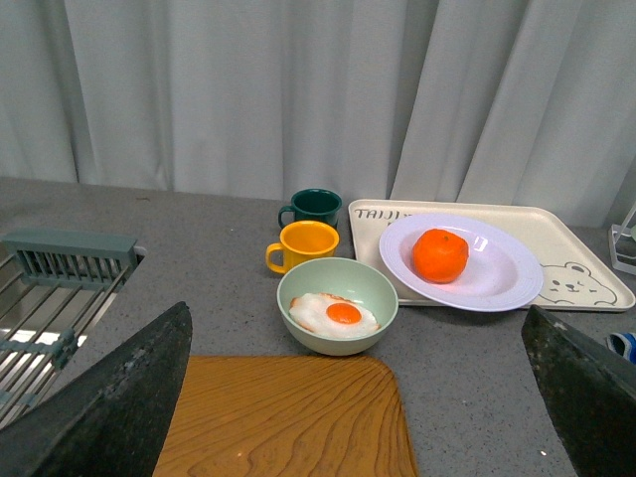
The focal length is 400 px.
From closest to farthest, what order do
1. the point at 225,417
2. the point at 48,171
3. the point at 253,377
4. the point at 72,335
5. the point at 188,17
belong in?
the point at 225,417 → the point at 253,377 → the point at 72,335 → the point at 188,17 → the point at 48,171

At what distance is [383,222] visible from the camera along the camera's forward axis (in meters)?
0.69

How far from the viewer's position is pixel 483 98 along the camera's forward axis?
2.068 ft

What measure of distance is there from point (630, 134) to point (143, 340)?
0.79 meters

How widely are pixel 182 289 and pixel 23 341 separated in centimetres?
22.8

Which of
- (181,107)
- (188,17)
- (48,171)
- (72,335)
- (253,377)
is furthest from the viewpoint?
(48,171)

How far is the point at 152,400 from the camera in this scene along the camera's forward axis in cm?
8.0

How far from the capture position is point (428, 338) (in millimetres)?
472

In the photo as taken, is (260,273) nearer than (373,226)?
Yes

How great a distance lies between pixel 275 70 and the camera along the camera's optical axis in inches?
24.07

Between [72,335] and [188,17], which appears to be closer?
[72,335]

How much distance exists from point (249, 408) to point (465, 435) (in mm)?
203

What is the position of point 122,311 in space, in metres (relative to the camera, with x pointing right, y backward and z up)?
(-0.238, -0.484, -0.082)

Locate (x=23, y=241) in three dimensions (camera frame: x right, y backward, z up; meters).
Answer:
(-0.440, -0.588, 0.004)

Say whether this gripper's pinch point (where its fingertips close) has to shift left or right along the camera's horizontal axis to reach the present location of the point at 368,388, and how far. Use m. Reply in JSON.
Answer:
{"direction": "right", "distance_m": 0.040}

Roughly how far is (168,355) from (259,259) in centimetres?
50.0

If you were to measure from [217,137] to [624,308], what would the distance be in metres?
0.66

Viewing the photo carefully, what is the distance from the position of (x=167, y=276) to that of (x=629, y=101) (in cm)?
72.8

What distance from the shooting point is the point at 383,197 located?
721 mm

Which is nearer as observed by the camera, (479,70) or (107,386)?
(107,386)

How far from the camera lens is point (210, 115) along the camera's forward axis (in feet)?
2.16

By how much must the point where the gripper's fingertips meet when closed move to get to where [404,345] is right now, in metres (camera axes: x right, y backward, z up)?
(0.092, -0.359, -0.099)

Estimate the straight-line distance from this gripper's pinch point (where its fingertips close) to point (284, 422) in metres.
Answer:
0.29

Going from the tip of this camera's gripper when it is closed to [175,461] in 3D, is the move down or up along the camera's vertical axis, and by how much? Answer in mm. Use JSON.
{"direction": "down", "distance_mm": 159}

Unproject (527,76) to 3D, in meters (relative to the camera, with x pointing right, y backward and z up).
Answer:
(0.312, -0.584, 0.250)

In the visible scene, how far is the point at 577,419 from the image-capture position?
0.08 metres

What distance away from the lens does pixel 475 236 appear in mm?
630
